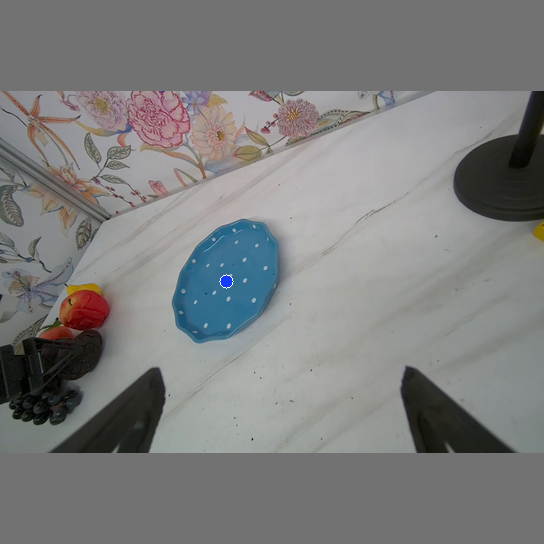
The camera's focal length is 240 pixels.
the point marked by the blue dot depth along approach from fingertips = 10.2 inches.
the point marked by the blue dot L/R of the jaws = Left.
